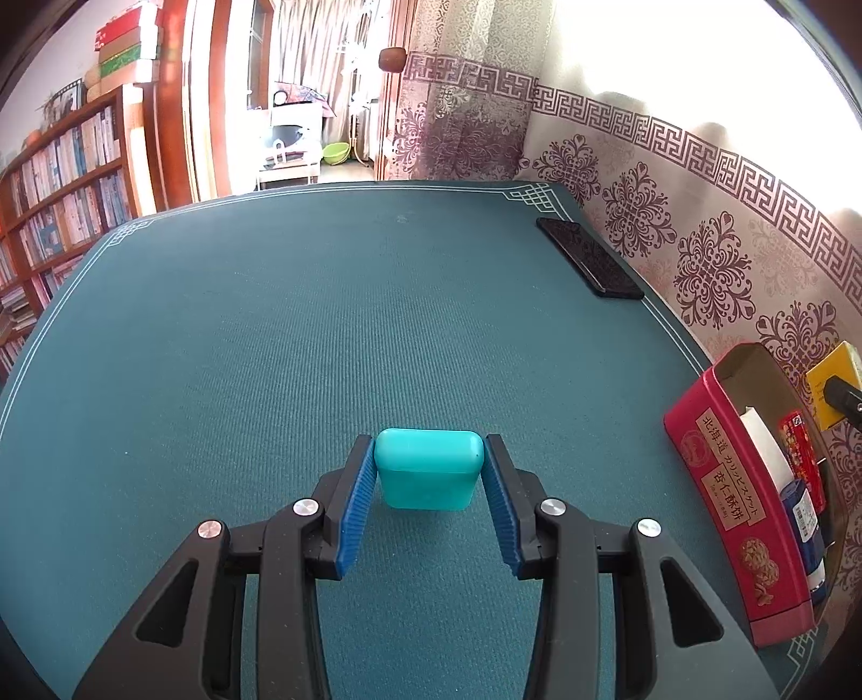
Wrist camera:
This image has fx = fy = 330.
the teal case real width - 0.036 meters.
